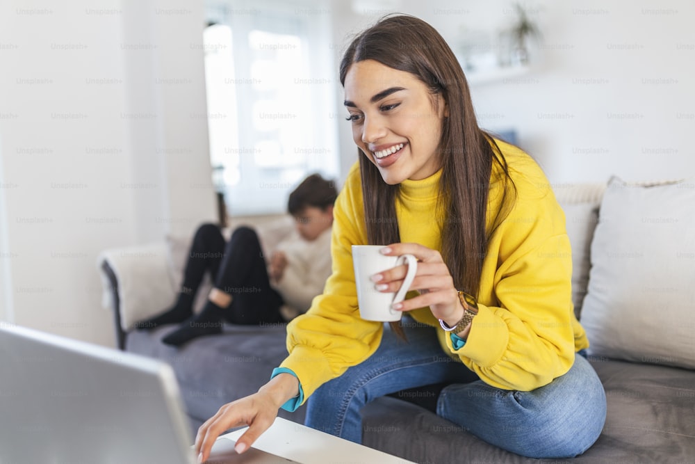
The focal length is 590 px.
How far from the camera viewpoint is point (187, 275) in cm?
238

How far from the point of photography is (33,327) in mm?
2516

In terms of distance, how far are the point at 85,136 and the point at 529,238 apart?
226cm

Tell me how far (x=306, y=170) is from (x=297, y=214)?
203 centimetres

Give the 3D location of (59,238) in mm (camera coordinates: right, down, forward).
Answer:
(-1252, 30, 2578)

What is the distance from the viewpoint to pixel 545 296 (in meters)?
0.98

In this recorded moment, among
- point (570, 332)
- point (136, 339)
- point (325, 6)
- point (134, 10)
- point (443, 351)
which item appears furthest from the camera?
point (325, 6)

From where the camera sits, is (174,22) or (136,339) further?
(174,22)

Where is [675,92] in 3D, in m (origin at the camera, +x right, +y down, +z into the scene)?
(1.72, -0.73, 3.11)

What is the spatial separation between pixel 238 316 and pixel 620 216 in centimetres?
137

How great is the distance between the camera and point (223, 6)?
3.90 meters

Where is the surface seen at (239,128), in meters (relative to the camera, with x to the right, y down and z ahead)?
(-0.73, -0.70, 3.98)

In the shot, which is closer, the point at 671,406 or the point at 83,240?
the point at 671,406

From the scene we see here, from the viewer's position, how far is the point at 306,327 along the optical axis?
3.73 feet

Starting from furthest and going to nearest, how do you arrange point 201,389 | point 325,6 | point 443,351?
point 325,6 → point 201,389 → point 443,351

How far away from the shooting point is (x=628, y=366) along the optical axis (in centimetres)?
144

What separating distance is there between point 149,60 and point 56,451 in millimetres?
2511

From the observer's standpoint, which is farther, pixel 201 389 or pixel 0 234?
pixel 0 234

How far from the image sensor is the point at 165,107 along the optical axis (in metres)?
2.79

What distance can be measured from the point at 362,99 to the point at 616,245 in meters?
0.85

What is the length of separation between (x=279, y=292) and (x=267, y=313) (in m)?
0.15

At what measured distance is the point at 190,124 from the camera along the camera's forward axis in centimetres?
288

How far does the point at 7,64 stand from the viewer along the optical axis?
240 cm
